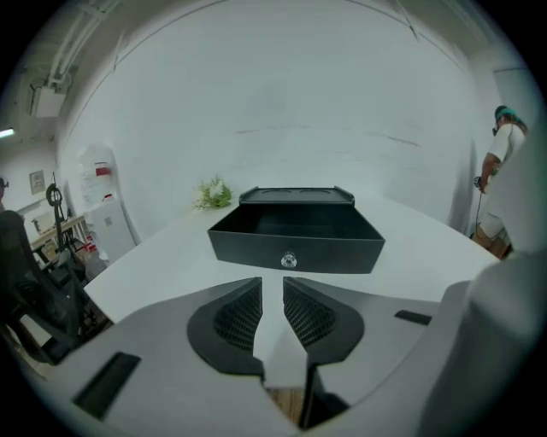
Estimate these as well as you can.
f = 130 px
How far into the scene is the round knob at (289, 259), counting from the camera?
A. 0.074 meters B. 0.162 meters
B. 0.162 meters

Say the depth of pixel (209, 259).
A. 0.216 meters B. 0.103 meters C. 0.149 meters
A. 0.216 meters

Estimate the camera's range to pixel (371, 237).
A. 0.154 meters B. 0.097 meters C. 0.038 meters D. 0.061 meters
A. 0.154 meters

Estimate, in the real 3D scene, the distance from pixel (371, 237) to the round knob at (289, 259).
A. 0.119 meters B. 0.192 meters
A. 0.119 meters

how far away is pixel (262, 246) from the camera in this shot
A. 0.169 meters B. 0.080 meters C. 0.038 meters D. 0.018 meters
A. 0.169 meters

